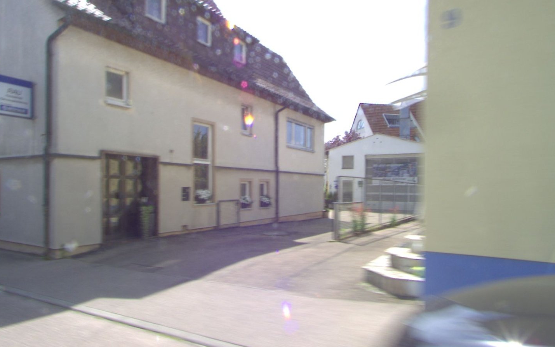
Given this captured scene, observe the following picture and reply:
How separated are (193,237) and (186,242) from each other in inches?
28.3

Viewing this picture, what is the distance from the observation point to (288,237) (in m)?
11.3

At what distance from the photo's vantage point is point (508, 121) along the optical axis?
158 inches

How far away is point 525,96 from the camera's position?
396cm

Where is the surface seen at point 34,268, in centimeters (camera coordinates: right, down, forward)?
(-463, 174, 702)

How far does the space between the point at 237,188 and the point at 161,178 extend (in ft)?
11.6

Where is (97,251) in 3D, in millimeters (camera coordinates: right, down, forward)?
(-4086, 1704, 8437)

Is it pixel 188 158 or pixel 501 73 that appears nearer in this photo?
pixel 501 73

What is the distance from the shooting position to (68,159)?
26.3 ft

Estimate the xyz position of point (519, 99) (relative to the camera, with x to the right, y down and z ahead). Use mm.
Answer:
(2431, -716, 3980)

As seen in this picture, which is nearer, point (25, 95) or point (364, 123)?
point (25, 95)

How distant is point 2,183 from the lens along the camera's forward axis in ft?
29.0

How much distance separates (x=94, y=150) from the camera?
8.62 metres

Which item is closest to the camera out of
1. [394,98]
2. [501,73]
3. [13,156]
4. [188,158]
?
[501,73]

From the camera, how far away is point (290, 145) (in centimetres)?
1704

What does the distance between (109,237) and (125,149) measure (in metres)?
2.13

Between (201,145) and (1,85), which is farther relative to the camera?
(201,145)

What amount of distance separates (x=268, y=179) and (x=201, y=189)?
116 inches

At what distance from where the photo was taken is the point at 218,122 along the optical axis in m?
12.5

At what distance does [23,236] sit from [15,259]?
0.71m

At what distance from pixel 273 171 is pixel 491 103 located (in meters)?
11.7

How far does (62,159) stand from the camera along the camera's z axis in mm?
7910

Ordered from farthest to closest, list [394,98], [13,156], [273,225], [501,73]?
[273,225], [13,156], [394,98], [501,73]
